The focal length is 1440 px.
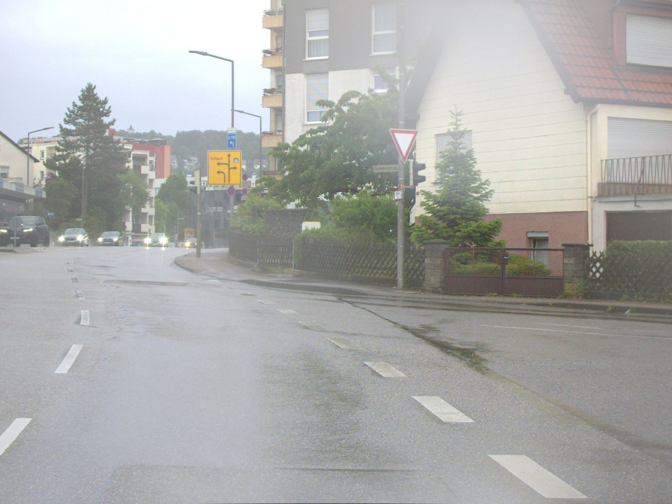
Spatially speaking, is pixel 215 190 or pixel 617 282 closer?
pixel 617 282

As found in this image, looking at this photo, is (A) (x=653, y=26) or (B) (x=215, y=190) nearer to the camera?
(A) (x=653, y=26)

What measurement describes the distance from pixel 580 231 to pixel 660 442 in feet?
75.6

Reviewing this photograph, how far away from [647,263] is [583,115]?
236 inches

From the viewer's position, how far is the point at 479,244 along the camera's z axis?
32396 millimetres

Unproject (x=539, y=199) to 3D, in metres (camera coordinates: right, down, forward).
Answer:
(4.89, -1.25, 34.65)

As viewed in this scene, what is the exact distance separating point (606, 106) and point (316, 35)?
3350 cm

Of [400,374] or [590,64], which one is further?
[590,64]

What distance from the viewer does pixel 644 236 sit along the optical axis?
31.6 meters

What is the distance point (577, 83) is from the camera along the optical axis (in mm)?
33276

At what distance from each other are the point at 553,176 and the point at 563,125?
1.24 m

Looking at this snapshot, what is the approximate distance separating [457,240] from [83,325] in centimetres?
1388

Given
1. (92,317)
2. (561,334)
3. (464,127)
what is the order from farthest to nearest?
(464,127) > (92,317) > (561,334)

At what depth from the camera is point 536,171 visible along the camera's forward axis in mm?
34748

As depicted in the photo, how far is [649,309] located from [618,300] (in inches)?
78.5

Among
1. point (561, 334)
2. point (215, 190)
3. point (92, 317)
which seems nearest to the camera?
point (561, 334)

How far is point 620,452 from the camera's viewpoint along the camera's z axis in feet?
32.8

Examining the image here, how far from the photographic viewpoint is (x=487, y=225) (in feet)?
104

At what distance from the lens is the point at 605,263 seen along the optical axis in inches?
1286

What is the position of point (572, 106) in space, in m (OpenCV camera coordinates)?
(5.49, -3.36, 33.51)

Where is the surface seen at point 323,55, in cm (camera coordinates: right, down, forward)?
(-56, -882, 6489)

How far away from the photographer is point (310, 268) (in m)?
36.1

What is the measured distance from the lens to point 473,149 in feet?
122
